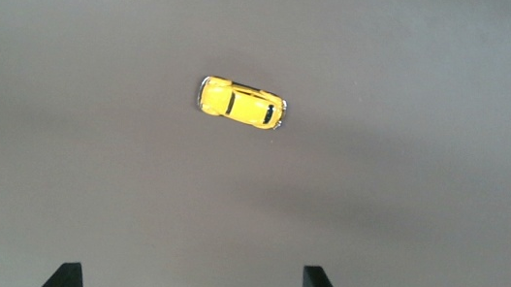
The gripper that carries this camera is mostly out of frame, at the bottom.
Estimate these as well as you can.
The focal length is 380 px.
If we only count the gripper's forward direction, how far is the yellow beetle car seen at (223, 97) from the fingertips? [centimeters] Around 31.4 centimeters forward.
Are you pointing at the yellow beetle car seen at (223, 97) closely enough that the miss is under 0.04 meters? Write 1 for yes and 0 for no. 0
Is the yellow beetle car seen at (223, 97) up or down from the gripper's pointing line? Move up.
